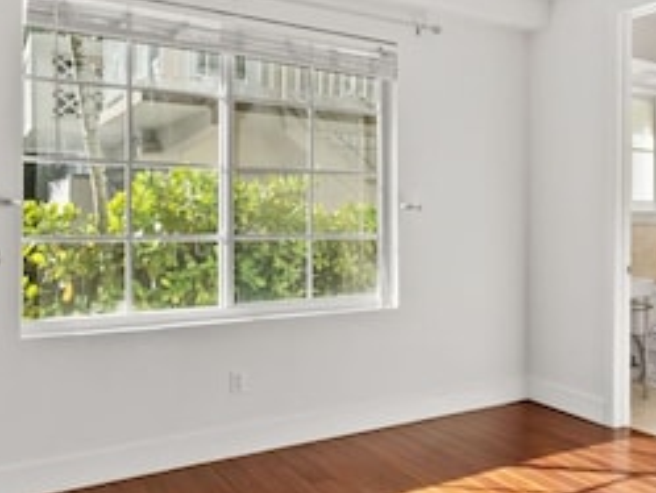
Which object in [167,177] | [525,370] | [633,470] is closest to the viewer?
[633,470]

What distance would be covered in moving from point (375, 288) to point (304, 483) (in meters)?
1.36

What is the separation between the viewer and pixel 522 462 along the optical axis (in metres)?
3.52

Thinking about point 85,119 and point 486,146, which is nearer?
point 85,119

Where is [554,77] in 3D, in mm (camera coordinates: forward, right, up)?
(4512, 1519, 1130)

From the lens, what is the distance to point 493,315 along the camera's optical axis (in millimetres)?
4668

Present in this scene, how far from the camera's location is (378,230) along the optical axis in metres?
4.43

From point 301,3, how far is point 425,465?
2.59m

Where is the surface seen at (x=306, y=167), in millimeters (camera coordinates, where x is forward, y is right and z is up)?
(4272, -72, 458)

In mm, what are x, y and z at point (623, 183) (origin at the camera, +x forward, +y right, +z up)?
(3964, 1773, 386)

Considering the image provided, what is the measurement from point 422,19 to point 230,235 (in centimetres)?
177

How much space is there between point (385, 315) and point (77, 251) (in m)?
1.66

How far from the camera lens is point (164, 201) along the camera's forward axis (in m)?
3.93

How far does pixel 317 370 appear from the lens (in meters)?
4.18

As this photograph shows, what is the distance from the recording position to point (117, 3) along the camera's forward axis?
3752 mm

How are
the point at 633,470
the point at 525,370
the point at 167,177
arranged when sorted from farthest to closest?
the point at 525,370 → the point at 167,177 → the point at 633,470

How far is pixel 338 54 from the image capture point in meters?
4.24

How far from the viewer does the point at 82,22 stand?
3722 mm

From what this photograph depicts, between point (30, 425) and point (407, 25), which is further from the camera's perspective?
point (407, 25)

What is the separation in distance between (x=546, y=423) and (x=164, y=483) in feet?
7.02

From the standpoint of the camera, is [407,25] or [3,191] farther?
[407,25]

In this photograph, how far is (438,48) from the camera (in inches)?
176

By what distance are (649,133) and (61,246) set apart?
450 cm
